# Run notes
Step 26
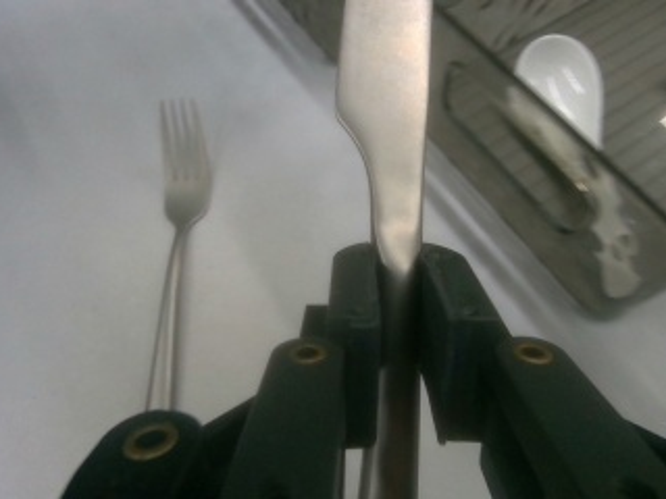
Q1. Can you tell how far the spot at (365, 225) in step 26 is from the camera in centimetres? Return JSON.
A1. {"answer_cm": 22.2}

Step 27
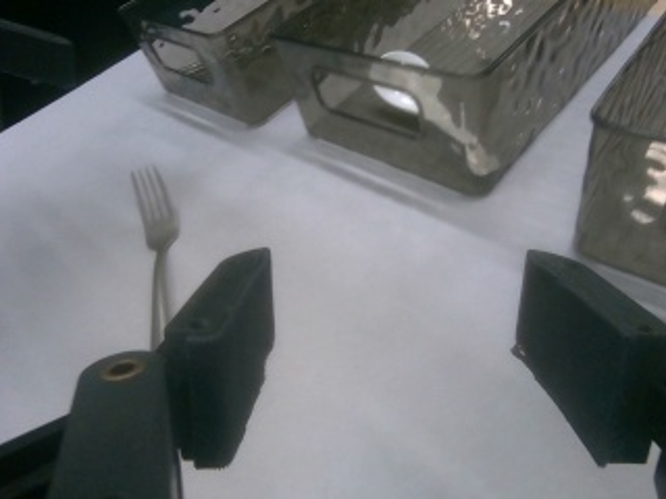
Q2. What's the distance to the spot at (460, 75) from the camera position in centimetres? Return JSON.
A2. {"answer_cm": 19.9}

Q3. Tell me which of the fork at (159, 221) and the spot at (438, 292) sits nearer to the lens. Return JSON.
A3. {"answer": "spot at (438, 292)"}

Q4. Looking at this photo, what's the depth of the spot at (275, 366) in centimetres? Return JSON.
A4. {"answer_cm": 21.9}

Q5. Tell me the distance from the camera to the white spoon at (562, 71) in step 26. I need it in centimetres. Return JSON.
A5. {"answer_cm": 22.1}

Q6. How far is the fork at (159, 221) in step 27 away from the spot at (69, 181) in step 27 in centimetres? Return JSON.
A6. {"answer_cm": 12.6}

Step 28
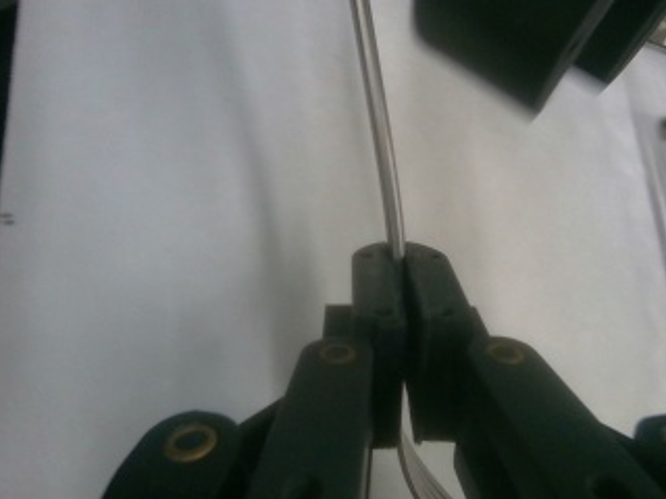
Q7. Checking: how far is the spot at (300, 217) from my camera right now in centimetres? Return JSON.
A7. {"answer_cm": 13.5}

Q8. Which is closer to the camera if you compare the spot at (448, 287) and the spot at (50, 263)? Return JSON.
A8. {"answer": "spot at (448, 287)"}

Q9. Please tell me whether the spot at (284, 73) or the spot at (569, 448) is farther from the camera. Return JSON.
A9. {"answer": "spot at (284, 73)"}

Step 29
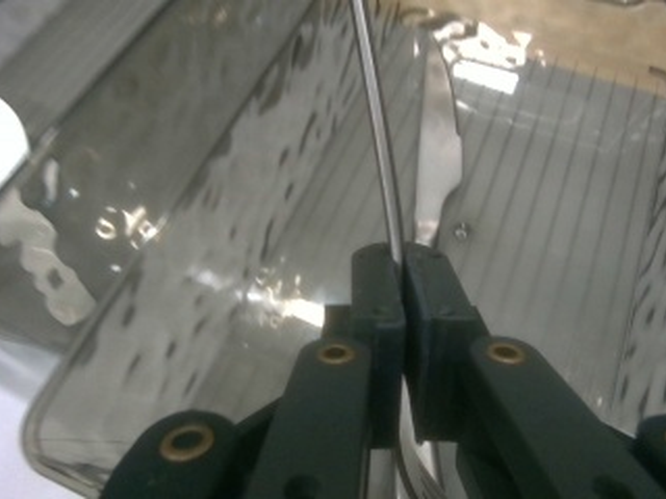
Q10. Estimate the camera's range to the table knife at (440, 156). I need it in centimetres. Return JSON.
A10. {"answer_cm": 21.3}

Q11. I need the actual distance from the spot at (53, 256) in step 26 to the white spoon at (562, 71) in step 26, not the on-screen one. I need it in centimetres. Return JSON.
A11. {"answer_cm": 27.1}

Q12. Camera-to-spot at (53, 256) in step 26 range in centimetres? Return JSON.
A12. {"answer_cm": 23.1}

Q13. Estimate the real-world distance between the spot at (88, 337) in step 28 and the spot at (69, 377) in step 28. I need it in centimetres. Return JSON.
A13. {"answer_cm": 0.9}

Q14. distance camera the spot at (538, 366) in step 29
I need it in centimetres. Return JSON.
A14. {"answer_cm": 6.5}

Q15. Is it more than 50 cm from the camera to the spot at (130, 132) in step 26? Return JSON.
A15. {"answer": false}

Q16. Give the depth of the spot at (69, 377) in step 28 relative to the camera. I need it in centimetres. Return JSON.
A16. {"answer_cm": 10.4}

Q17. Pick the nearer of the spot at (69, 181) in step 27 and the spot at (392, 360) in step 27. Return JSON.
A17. {"answer": "spot at (392, 360) in step 27"}

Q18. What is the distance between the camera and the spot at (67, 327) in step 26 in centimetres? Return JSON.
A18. {"answer_cm": 21.5}

